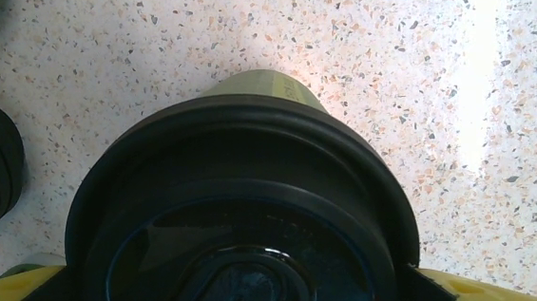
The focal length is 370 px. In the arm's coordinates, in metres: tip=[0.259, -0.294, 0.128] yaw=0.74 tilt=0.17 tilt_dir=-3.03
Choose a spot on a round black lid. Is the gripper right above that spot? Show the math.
Round black lid: pixel (242, 245)
Going straight down, the gripper lands at: (237, 286)
Offset right in the picture ~ 0.002 m
Offset up in the picture ~ 0.018 m
Picture right, in the arm's axes = (cos(yaw), sin(yaw)) = (cos(0.74), sin(0.74)) = (0.738, 0.674)
Picture up, in the arm's axes = (-sin(yaw), cos(yaw)) = (-0.674, 0.738)
Move = offset right * picture right + offset up * picture up = 0.002 * (0.738, 0.674) + 0.018 * (-0.674, 0.738) = (-0.011, 0.015) m
Target = tip + move = (0.259, -0.294) + (-0.011, 0.015) = (0.248, -0.279) m
Length of the move = sqrt((-0.011)**2 + 0.015**2) = 0.019 m
Lined up (within 0.02 m)? 0.019 < 0.02, so yes
